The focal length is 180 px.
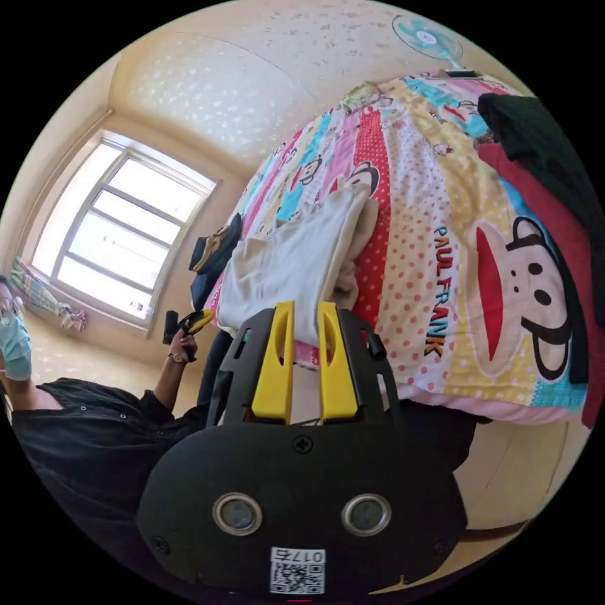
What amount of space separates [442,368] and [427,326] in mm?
52

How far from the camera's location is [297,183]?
23.66 inches

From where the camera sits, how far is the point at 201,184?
5.022 ft

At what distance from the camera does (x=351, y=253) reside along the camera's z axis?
27.0 centimetres

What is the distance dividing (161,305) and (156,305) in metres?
0.053

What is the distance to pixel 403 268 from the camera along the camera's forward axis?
218 millimetres

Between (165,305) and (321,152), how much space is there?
179.9cm

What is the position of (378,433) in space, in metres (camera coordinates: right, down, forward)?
(0.024, 0.040, 0.046)

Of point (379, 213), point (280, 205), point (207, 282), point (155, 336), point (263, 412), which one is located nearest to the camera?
point (263, 412)

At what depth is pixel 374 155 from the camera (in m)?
0.334

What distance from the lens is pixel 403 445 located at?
4.2 cm

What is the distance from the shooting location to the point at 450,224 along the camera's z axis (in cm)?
17.7

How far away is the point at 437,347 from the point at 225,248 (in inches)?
36.82

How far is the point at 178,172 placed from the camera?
130.9 cm

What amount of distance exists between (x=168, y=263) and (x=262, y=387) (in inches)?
77.96

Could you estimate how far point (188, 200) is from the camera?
1530 millimetres

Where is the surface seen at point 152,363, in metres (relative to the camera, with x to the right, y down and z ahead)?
(-1.531, 0.553, 1.358)

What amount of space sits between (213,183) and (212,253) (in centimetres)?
140.8

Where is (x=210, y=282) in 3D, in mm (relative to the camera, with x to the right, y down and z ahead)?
(-506, -143, 883)

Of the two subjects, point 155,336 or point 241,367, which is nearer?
point 241,367

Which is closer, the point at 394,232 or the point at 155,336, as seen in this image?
the point at 394,232

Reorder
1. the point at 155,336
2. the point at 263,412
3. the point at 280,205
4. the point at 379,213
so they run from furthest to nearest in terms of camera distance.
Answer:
the point at 155,336 > the point at 280,205 > the point at 379,213 > the point at 263,412
